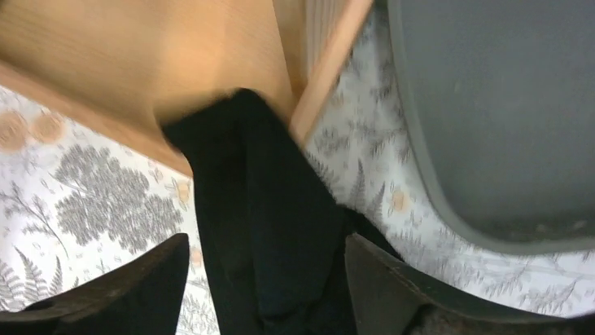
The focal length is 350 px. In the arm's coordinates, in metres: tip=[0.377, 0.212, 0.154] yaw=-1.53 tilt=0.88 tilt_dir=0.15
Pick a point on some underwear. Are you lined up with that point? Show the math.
Underwear: pixel (270, 244)
Where the gripper would land if it went straight down: (285, 223)
Offset right in the picture ~ -0.011 m
Offset up in the picture ~ -0.016 m
Picture right, in the arm's axes = (cos(yaw), sin(yaw)) = (cos(-1.53), sin(-1.53)) = (0.041, -0.999)
Picture up, in the arm's axes = (-sin(yaw), cos(yaw)) = (0.999, 0.041)
Move = offset right * picture right + offset up * picture up = -0.011 * (0.041, -0.999) + (-0.016) * (0.999, 0.041) = (-0.016, 0.010) m
Goal = tip + move = (0.377, 0.212) + (-0.016, 0.010) = (0.361, 0.222) m
Distance to move = sqrt((-0.016)**2 + 0.010**2) = 0.019 m
Lined up (within 0.02 m)? 0.019 < 0.02, so yes
